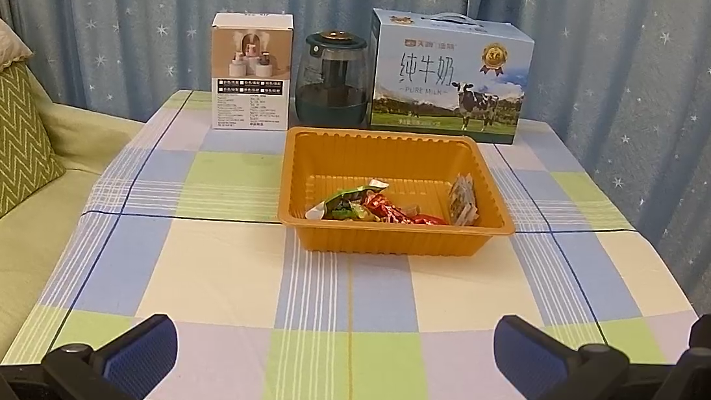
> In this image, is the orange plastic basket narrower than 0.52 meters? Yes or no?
yes
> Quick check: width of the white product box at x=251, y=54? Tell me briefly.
Width-wise, the white product box at x=251, y=54 comes in at 0.132 meters.
